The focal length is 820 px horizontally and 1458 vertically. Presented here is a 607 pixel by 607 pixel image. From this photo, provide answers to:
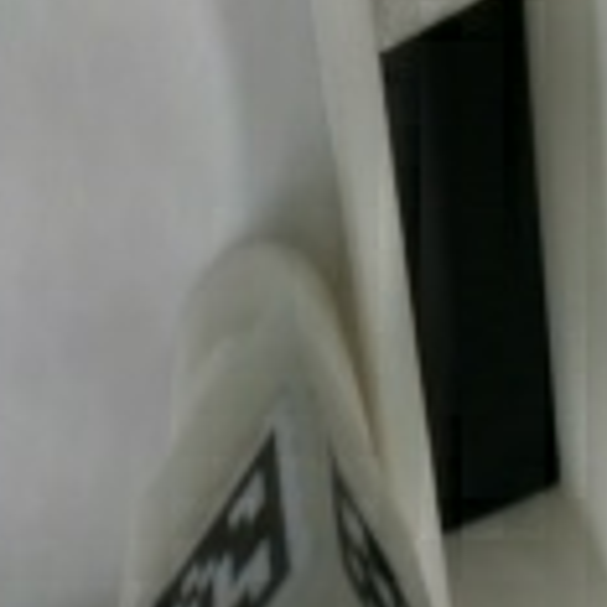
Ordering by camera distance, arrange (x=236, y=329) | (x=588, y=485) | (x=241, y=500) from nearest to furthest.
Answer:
(x=241, y=500), (x=236, y=329), (x=588, y=485)

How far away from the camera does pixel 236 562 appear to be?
90 millimetres

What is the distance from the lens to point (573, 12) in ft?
0.427

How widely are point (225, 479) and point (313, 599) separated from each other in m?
0.031

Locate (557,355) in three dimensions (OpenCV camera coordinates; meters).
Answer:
(0.048, 0.006, 0.158)

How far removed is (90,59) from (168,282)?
0.085 ft

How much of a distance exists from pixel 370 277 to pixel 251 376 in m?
0.022

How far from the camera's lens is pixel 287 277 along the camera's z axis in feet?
0.464

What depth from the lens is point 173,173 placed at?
0.145m

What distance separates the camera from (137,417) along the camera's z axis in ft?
0.501

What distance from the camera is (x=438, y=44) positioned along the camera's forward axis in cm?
14.9

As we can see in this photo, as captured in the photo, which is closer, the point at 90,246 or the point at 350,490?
the point at 350,490

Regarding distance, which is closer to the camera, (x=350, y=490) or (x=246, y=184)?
(x=350, y=490)

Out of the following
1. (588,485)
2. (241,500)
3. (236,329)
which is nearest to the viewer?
(241,500)

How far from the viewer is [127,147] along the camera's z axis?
144mm

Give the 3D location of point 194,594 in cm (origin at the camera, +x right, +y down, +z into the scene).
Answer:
(-1.3, 1.9, 9.4)

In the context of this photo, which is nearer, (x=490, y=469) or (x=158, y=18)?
(x=158, y=18)

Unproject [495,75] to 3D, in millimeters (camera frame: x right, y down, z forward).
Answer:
(35, -23, 152)

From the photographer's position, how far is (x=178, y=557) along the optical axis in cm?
10.2

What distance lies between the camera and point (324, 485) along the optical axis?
8.9 cm

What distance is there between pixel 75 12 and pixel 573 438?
10.0cm

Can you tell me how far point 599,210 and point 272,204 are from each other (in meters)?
0.054
